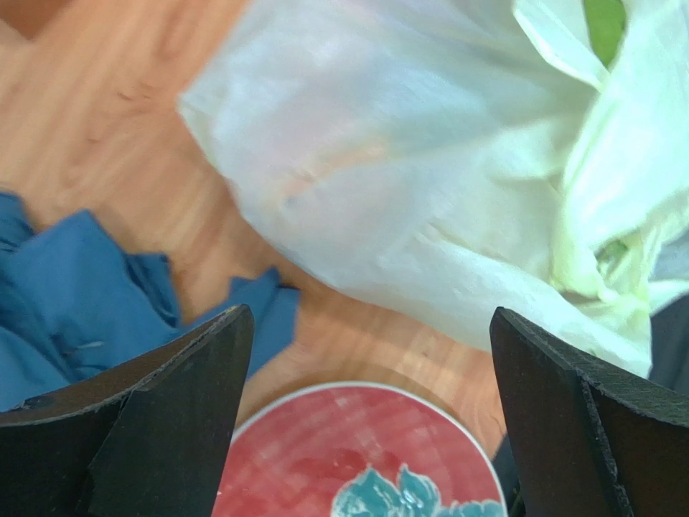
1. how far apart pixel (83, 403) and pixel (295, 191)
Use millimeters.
184 millimeters.
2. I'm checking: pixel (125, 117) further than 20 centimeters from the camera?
Yes.
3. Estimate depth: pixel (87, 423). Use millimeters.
66 millimeters.
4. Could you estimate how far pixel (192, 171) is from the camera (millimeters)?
355 millimeters.
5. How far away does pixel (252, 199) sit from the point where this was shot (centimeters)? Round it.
26 centimeters.
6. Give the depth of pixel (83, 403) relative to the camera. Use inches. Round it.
3 inches.
